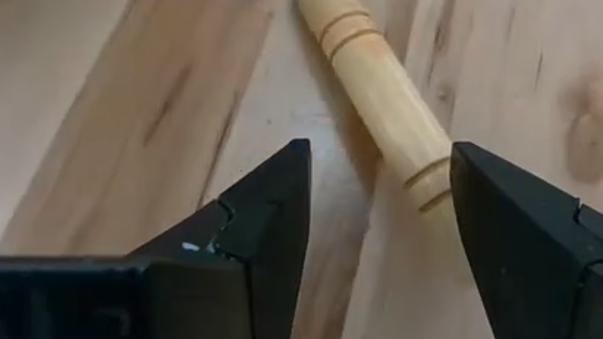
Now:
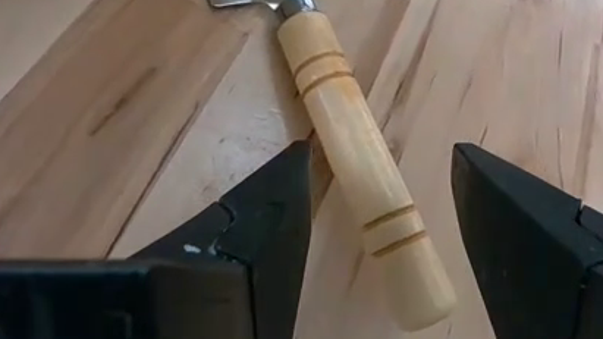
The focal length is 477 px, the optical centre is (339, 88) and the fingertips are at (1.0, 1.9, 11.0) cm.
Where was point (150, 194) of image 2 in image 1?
[211, 188]
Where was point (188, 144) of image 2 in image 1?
[237, 133]
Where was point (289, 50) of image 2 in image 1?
[310, 19]
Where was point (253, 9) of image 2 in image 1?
out of view
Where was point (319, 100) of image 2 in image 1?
[344, 64]
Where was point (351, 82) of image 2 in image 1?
[376, 39]
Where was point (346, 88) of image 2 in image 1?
[371, 46]
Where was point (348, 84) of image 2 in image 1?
[373, 41]
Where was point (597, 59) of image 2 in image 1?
out of view
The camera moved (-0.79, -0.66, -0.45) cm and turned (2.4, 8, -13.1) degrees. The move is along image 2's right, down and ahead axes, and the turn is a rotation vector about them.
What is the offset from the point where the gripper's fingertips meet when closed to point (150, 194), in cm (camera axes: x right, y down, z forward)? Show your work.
Match in image 1: (211, 188)
Lens distortion: small
Corrected for the turn = (211, 188) rotated by (-2.4, -8, 13.1) degrees = (112, 173)
Parallax in x = 112 - 150 = -38 px
Pixels from centre = 112 - 339 = -227 px
Depth = (focal length * move right - pixels from centre * move ahead) / parallax = (477 * (-0.79) - (-227) * (-0.45)) / (-38) = (-376.83 - 102.15) / (-38) = -478.98 / (-38) = 12.6 cm
Right of the camera = (x - centre x) * depth / focal length = (150 - 339) * 12.6 / 477 = -5.0 cm
Down from the camera = (y - centre y) * depth / focal length = (194 - 88) * 12.6 / 477 = 2.8 cm
From the fingertips = (right, down, depth) - fingertips = (-5.0, 2.8, 12.6) - (1.0, 1.9, 11.0) = (-6.0, 0.9, 1.6) cm
Would closing now pinch that exact spot? no
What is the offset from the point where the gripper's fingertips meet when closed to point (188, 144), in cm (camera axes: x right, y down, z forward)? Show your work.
Match in image 1: (237, 133)
Lens distortion: small
Corrected for the turn = (237, 133) rotated by (-2.4, -8, 13.1) degrees = (154, 122)
Parallax in x = 154 - 188 = -34 px
Pixels from centre = 154 - 339 = -185 px
Depth = (focal length * move right - pixels from centre * move ahead) / parallax = (477 * (-0.79) - (-185) * (-0.45)) / (-34) = (-376.83 - 83.25) / (-34) = -460.08 / (-34) = 13.5 cm
Right of the camera = (x - centre x) * depth / focal length = (188 - 339) * 13.5 / 477 = -4.3 cm
Down from the camera = (y - centre y) * depth / focal length = (144 - 88) * 13.5 / 477 = 1.6 cm
From the fingertips = (right, down, depth) - fingertips = (-4.3, 1.6, 13.5) - (1.0, 1.9, 11.0) = (-5.3, -0.3, 2.5) cm
Would closing now pinch that exact spot? no
